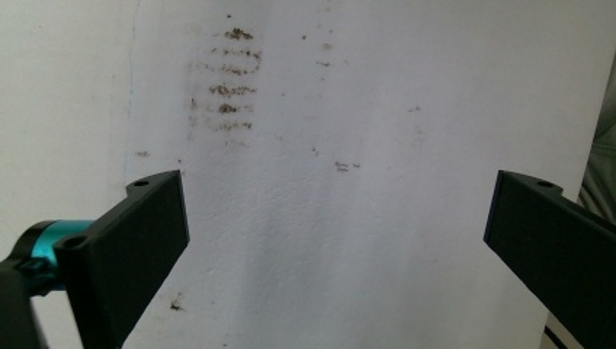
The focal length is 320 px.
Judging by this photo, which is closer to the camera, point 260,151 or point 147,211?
point 147,211

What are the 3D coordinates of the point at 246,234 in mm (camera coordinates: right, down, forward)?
(-39, 40, 205)

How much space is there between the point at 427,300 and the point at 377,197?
8.1 cm

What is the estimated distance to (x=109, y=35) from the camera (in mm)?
189

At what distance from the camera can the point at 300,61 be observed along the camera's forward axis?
0.195 meters

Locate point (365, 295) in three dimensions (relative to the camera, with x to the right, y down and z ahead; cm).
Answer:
(4.0, 8.3, 21.2)

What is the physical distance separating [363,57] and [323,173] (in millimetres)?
77

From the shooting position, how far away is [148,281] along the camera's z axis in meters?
0.076

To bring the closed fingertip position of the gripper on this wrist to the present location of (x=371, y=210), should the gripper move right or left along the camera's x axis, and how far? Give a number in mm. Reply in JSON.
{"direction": "right", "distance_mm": 32}

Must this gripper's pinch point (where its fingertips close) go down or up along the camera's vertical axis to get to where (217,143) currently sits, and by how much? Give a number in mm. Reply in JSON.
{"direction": "up", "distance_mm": 26}

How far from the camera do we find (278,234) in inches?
8.10

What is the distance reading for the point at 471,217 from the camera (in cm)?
20.9

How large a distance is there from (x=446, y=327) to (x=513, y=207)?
0.539 feet

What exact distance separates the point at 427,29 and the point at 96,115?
0.699 ft

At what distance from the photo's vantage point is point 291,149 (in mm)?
200

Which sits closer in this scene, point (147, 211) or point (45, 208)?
point (147, 211)

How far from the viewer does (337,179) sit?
0.203 m

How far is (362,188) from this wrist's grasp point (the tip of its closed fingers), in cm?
9.6

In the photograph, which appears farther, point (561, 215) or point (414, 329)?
point (414, 329)

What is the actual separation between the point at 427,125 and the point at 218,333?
0.642 ft

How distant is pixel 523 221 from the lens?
0.282 ft

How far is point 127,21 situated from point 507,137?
0.250m

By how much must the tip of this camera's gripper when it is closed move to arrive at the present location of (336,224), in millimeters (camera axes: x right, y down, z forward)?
(9, 27, 94)

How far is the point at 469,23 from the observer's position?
196mm

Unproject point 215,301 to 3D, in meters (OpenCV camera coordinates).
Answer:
(-0.060, 0.085, 0.209)
